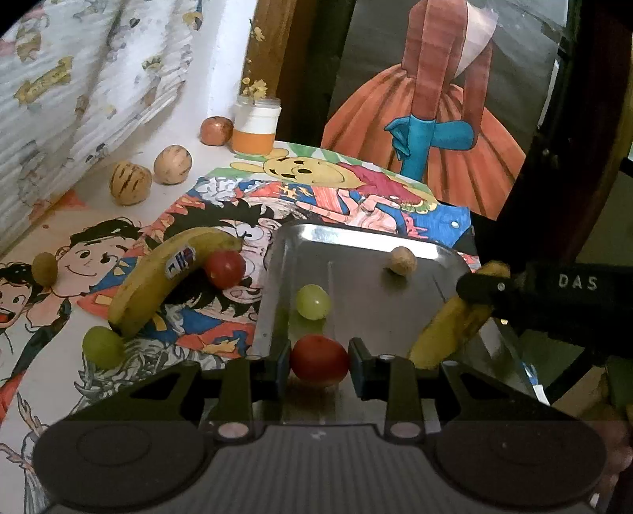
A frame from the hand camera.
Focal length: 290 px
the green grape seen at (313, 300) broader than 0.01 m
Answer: Yes
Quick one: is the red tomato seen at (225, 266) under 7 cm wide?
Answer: Yes
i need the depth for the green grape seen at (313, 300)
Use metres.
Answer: About 0.202 m.
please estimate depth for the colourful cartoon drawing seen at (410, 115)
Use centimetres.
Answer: Depth: 67.2 cm.
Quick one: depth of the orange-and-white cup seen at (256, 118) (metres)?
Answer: That's 0.441 m.
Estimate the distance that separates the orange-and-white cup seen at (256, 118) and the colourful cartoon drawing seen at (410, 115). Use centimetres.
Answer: 44.9 cm or so.
